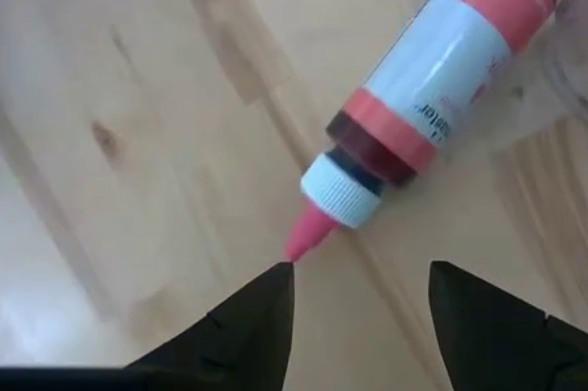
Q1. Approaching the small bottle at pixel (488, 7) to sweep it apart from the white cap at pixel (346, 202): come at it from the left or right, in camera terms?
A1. left

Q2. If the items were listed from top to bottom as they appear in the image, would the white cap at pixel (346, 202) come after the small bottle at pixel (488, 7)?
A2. yes

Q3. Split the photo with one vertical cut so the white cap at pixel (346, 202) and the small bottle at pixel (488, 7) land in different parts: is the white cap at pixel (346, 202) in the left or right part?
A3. left

